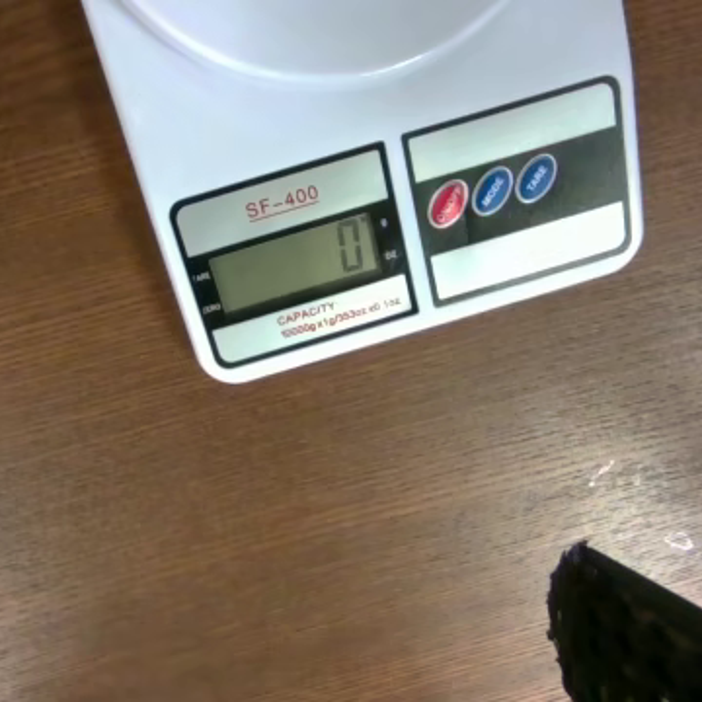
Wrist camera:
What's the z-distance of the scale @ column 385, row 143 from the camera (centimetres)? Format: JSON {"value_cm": 19.1}
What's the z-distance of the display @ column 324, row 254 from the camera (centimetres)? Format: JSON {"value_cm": 19.9}
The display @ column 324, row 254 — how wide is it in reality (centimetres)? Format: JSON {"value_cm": 1.7}
